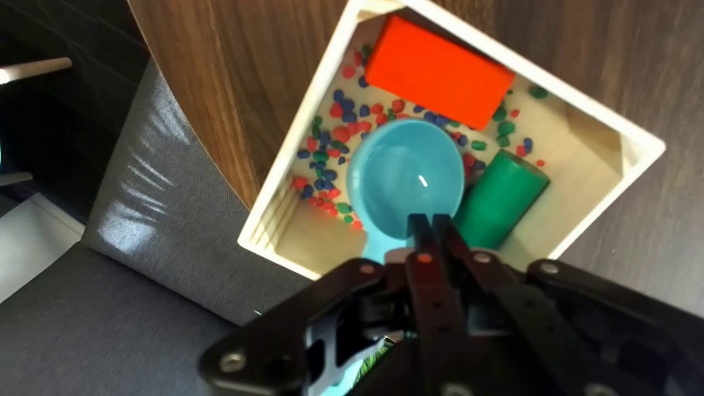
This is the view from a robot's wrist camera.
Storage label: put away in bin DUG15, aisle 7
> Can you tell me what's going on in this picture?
A cream-coloured tray sits on a wooden table, holding a light blue cup, a red block, a green cylinder and lots of small colourful pieces. A black gripper reaches in from the bottom of the view. Grey upholstery, possibly a seat, shows beyond the table's edge on the left.
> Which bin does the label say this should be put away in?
Bin DUG15
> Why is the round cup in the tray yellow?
The round cup isn't yellow; it's light blue.
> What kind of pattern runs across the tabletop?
Dark brown wood grain
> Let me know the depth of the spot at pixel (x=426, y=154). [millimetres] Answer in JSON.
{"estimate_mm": 191}
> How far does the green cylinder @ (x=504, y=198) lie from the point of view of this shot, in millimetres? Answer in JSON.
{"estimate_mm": 208}
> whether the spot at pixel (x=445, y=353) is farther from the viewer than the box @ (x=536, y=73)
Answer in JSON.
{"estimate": false}
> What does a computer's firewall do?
Blocks unwanted network traffic
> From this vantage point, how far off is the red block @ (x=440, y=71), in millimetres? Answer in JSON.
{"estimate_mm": 175}
